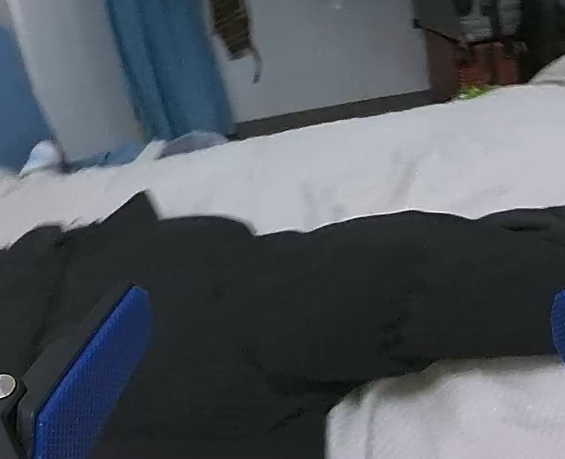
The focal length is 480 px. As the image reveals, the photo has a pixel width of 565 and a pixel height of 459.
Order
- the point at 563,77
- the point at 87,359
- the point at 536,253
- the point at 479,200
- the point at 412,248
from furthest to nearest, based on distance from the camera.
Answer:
the point at 563,77 > the point at 479,200 > the point at 412,248 > the point at 536,253 > the point at 87,359

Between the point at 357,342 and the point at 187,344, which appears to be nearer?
the point at 357,342

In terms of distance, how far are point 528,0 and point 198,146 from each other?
1.308 meters

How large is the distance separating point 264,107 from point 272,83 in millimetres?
132

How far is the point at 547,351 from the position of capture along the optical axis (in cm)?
31.5

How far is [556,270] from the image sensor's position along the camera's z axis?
321 mm

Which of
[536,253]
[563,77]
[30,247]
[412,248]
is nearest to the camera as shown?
[536,253]

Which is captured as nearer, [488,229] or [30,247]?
[488,229]

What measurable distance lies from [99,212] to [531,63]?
1.553 meters

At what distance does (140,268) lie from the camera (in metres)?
0.510

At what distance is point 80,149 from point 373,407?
61.58 inches

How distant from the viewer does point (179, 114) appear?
216.6 cm

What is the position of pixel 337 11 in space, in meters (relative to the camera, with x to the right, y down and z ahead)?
(0.243, -1.003, 2.032)

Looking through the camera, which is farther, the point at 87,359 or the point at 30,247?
the point at 30,247

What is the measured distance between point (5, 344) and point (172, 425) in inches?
10.05

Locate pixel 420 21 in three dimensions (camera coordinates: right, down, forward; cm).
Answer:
(61.3, -93.0, 192.9)

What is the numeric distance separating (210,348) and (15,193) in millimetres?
737

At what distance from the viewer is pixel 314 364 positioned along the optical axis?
0.354 metres

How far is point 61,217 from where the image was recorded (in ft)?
2.507

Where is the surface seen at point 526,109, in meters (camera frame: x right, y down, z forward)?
(0.401, -0.190, 0.693)

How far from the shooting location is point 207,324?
1.367ft

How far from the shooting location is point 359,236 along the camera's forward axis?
1.350 feet

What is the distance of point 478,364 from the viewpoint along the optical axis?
0.341 m
